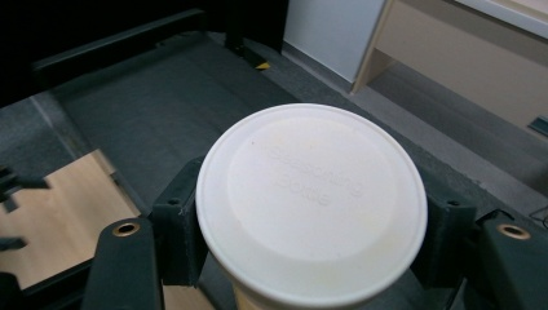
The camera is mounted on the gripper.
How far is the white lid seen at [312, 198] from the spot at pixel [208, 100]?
approx. 609 millimeters
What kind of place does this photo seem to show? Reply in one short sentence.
It looks like an indoor room with a grey floor and some furniture.
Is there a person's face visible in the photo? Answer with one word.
No
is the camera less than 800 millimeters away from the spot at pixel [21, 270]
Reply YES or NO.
YES
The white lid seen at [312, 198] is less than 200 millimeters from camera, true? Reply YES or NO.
YES
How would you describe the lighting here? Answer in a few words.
Rather dim, with dark areas.
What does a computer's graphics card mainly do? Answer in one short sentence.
It processes and produces the images shown on the display.
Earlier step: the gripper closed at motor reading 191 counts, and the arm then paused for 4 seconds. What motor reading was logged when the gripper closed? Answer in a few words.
191 counts
